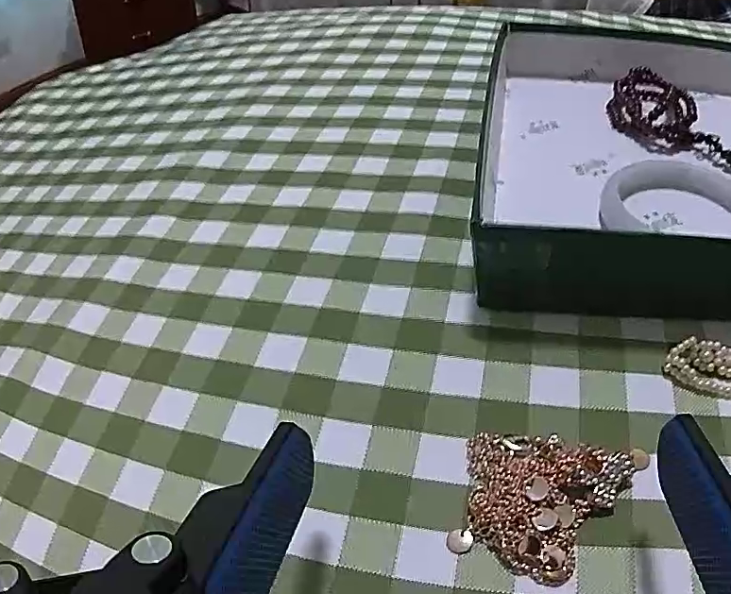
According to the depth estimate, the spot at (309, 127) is 12.2 inches from the camera.
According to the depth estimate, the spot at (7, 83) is 79.0 inches from the camera.
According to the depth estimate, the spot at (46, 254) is 10.0 inches from the camera.
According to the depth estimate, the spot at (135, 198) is 10.9 inches from the camera.
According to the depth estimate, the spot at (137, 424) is 6.9 inches from the camera.
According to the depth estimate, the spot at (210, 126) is 13.0 inches from the camera.
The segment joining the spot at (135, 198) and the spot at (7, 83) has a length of 94.7 inches.
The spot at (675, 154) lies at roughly 9.8 inches from the camera.
